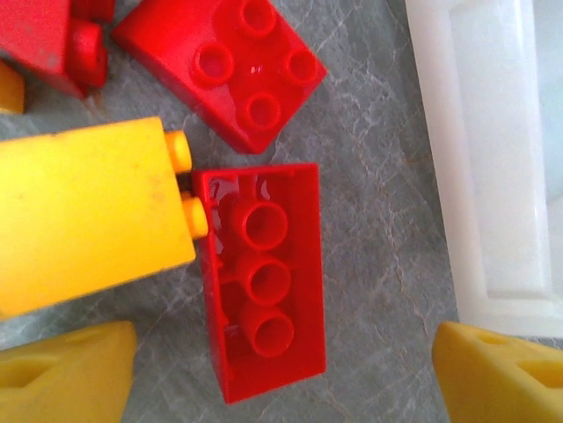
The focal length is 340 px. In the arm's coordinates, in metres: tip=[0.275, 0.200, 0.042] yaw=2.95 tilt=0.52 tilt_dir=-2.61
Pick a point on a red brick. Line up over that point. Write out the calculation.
Red brick: pixel (264, 278)
Where the gripper would land: (283, 334)
Gap right in the picture ≈ -0.004 m
Gap up in the picture ≈ 0.016 m
Picture right, in the arm's axes = (cos(yaw), sin(yaw)) = (cos(2.95), sin(2.95)) = (-0.982, 0.190)
Picture up, in the arm's axes = (-sin(yaw), cos(yaw)) = (-0.190, -0.982)
Move = gap right · picture right + gap up · picture up = -0.004 · (-0.982, 0.190) + 0.016 · (-0.190, -0.982) = (0.001, -0.016) m
Goal = tip + move = (0.275, 0.200) + (0.001, -0.016) = (0.276, 0.184) m
Distance to move = √(0.001² + (-0.016)²) = 0.016 m
Already lined up (within 0.02 m)? 0.016 < 0.02, so yes
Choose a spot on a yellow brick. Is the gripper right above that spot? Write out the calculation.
Yellow brick: pixel (88, 211)
Where the gripper would land: (283, 334)
Gap right in the picture ≈ -0.045 m
Gap up in the picture ≈ 0.037 m
Picture right, in the arm's axes = (cos(yaw), sin(yaw)) = (cos(2.95), sin(2.95)) = (-0.982, 0.190)
Picture up, in the arm's axes = (-sin(yaw), cos(yaw)) = (-0.190, -0.982)
Move = gap right · picture right + gap up · picture up = -0.045 · (-0.982, 0.190) + 0.037 · (-0.190, -0.982) = (0.037, -0.045) m
Goal = tip + move = (0.275, 0.200) + (0.037, -0.045) = (0.312, 0.155) m
Distance to move = √(0.037² + (-0.045)²) = 0.058 m
Lined up (within 0.02 m)? 0.058 ≥ 0.02, so no
